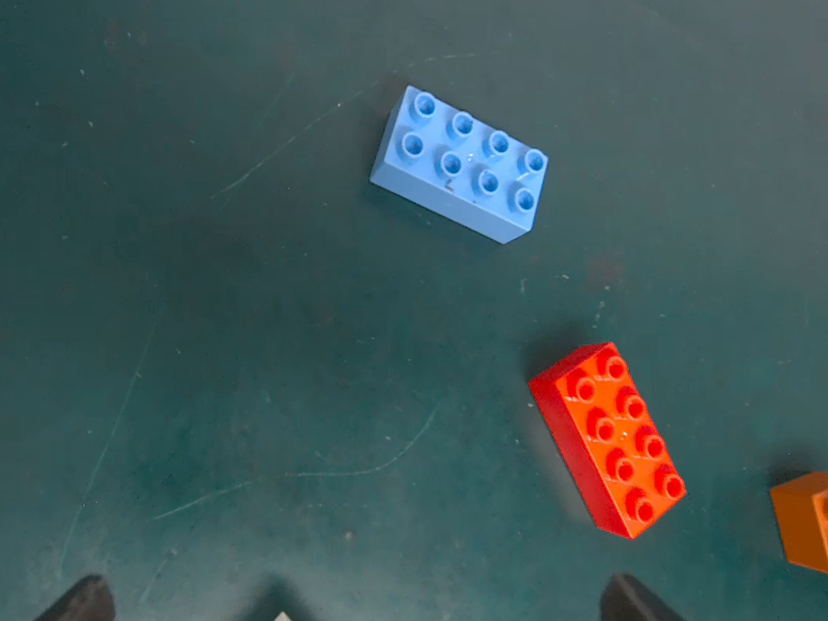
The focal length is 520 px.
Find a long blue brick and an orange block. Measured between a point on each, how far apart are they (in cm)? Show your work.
Long blue brick: at (453, 164), depth ≈ 19.7 cm
Orange block: at (826, 507), depth ≈ 22.1 cm
Difference across the image ≈ 20.8 cm
Depth difference = 22.1 - 19.7 = 2.4 cm
Distance = √(difference across the image² + depth difference²) = √(20.8² + 2.4²) = 20.9 cm
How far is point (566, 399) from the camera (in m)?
0.197
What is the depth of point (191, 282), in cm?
18.3
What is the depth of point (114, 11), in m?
0.188
